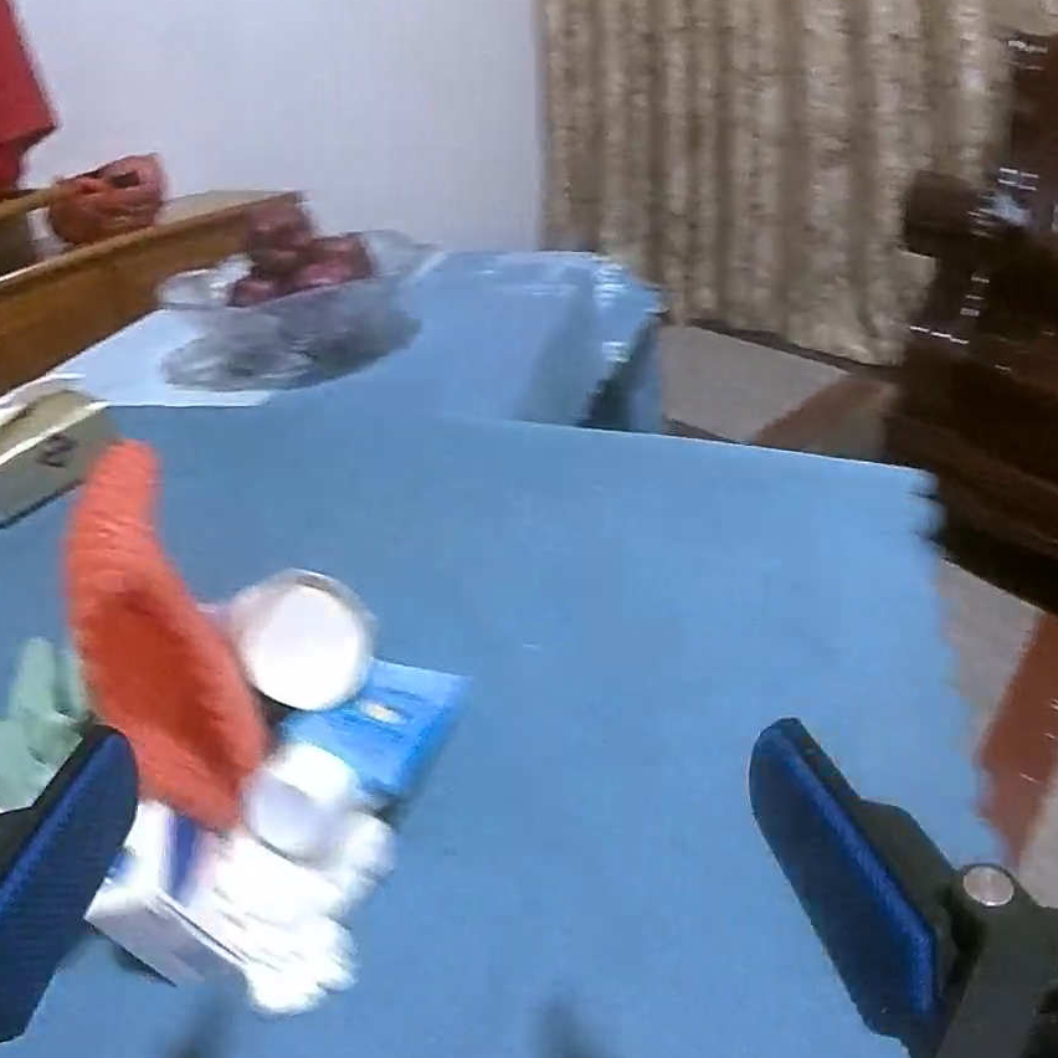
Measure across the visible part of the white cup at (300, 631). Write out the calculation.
Real span ≈ 5.4 cm
Edges: (273, 576), (337, 704)
Apparent span = √((337 - 273)² + (704 - 576)²) = 143 px
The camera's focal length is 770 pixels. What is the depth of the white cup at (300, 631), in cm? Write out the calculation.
Distance = focal length × real span / apparent span = 770 × 5.4 / 143 = 29.1 cm
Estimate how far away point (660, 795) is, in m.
0.265
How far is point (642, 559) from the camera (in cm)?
38.5
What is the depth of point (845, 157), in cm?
169.2
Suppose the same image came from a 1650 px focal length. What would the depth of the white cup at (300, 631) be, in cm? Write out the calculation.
Distance = focal length × real span / apparent span = 1650 × 5.4 / 143 = 62.3 cm
